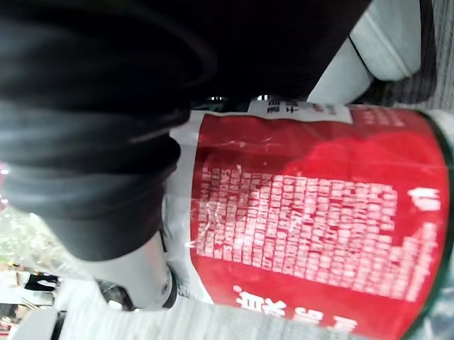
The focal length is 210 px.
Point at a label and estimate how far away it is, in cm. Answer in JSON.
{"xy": [313, 227], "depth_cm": 7.0}
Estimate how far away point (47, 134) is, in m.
0.045
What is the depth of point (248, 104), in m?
0.077
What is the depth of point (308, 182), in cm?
6.9
